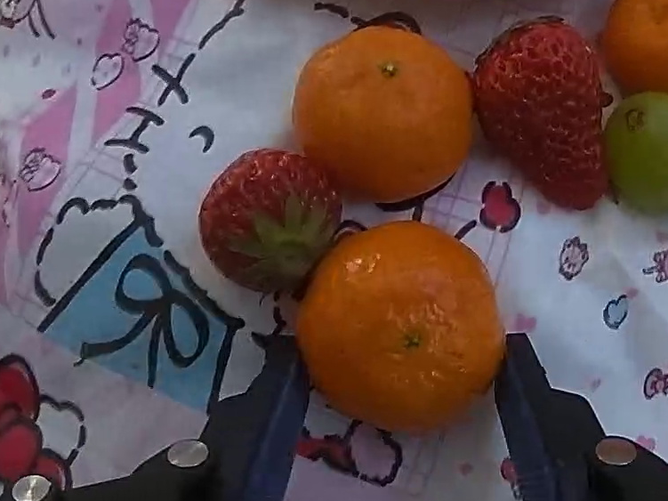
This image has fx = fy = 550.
Is a finger opening of 2 cm wide enough for the strawberry at (539, 78)?
[1] Yes [2] No
Answer: 2
Left or right: which way does the strawberry at (539, 78) travel to reach the mandarin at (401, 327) in this shot?
[1] left [2] right
Answer: 1
From what you can see, is the mandarin narrow enough to fit between fingers opened to 6 cm?
[1] No [2] Yes
Answer: 2
As seen in the frame, should the mandarin be carried up or down to reach the strawberry at (539, 78)?
[1] down [2] up
Answer: 2
